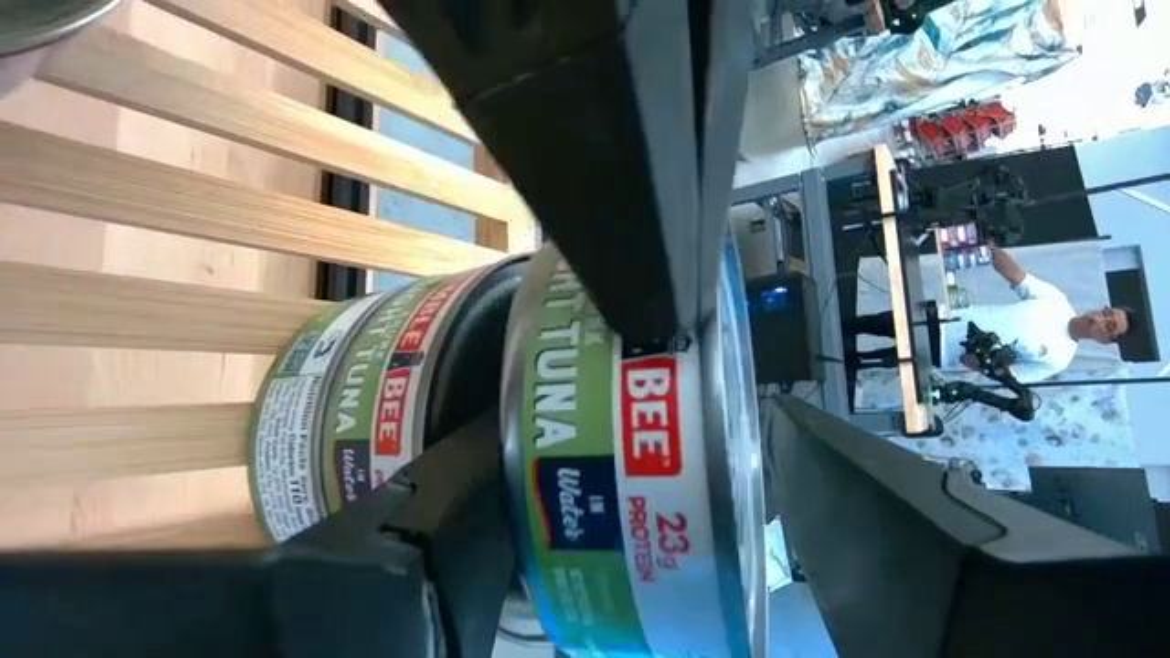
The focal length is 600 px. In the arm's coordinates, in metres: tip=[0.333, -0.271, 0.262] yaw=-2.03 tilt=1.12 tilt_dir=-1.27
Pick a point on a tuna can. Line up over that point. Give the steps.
Tuna can: pixel (631, 419)
Where the gripper would land: (306, 458)
Gap right in the image ≈ -0.027 m (as if seen from straight overhead; perspective puts the point's pixel right of the landing spot)
Gap up in the image ≈ -0.003 m
Image right, in the arm's axes = (cos(yaw), sin(yaw)) = (cos(-2.03), sin(-2.03)) = (-0.443, -0.896)
Image up, in the arm's axes = (-sin(yaw), cos(yaw)) = (0.896, -0.443)
Move = gap right × image right + gap up × image up = -0.027 × (-0.443, -0.896) + (-0.003) × (0.896, -0.443) = (0.009, 0.026) m
Target = tip + move = (0.333, -0.271) + (0.009, 0.026) = (0.342, -0.245) m
Distance to move = √(0.009² + 0.026²) = 0.028 m
Lined up to begin with (within 0.02 m)? 0.028 ≥ 0.02, so no
